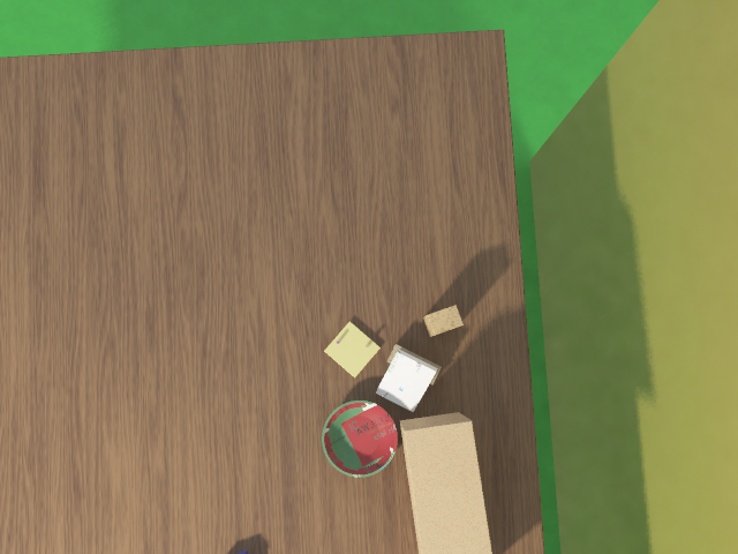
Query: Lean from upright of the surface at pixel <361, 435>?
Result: 90 deg
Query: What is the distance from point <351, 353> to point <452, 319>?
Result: 175 millimetres
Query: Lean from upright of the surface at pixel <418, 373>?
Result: 52 deg
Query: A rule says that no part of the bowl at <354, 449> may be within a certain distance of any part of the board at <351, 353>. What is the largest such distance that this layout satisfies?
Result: 40 millimetres
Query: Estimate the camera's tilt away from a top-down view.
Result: 6 deg
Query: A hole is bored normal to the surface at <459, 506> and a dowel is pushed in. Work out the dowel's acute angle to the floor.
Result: 90 deg
